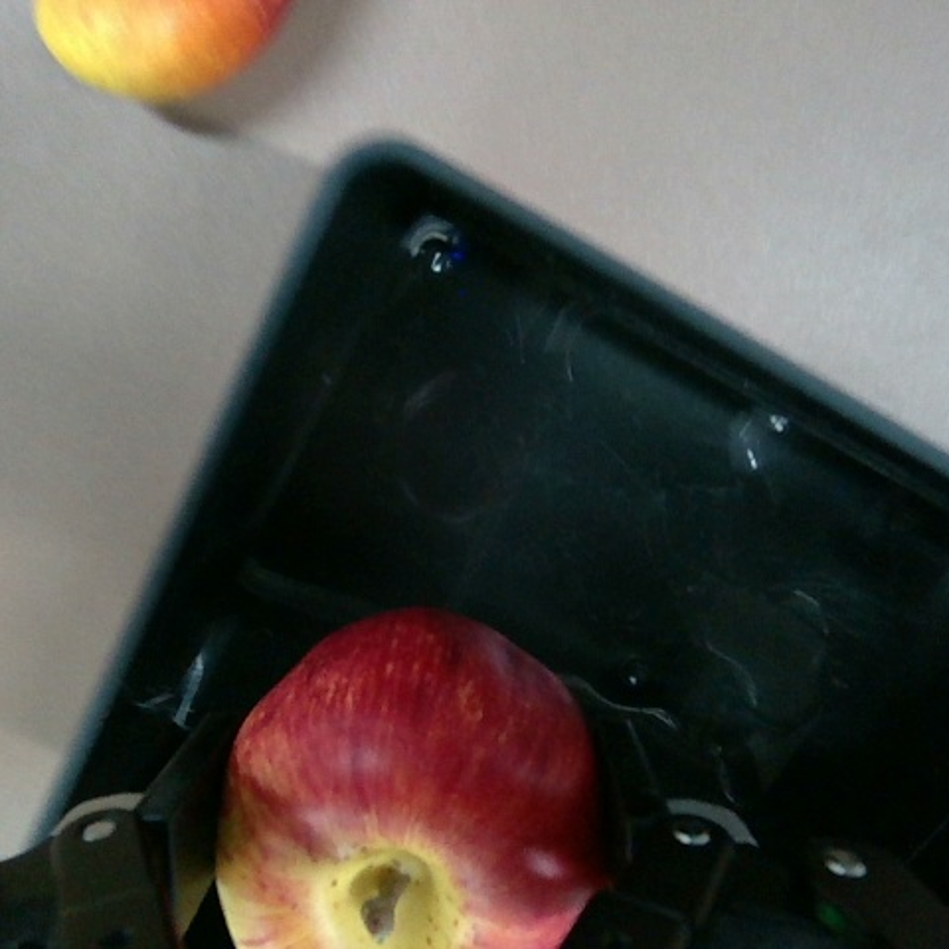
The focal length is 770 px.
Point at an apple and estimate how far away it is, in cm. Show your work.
Position in the image: (153, 50)
Opposite edges: (50, 51), (258, 51)
Span in the image = 258 - 50 = 208 px
Actual span ≈ 5.3 cm
Distance = focal length · actual span / span in the image = 770 · 5.3 / 208 = 19.6 cm
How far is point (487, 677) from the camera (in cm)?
14.1
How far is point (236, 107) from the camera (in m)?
0.233
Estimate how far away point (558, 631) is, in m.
0.288
